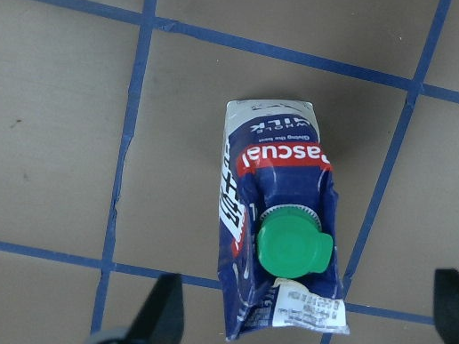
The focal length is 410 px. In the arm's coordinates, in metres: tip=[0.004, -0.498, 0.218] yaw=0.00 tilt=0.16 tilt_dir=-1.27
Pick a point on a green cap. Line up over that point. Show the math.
Green cap: pixel (293, 250)
Where the gripper would land: (299, 246)
Offset right in the picture: about -0.003 m
Offset up in the picture: about -0.002 m
Picture right, in the arm's axes = (cos(yaw), sin(yaw)) = (cos(0.00), sin(0.00)) = (1.000, 0.000)
Picture up, in the arm's axes = (-sin(yaw), cos(yaw)) = (0.000, 1.000)
Move = offset right * picture right + offset up * picture up = -0.003 * (1.000, 0.000) + (-0.002) * (0.000, 1.000) = (-0.003, -0.002) m
Target = tip + move = (0.004, -0.498) + (-0.003, -0.002) = (0.001, -0.500) m
Length of the move = sqrt((-0.003)^2 + (-0.002)^2) = 0.004 m
Lined up before the move (within 0.02 m)? 0.004 < 0.02, so yes
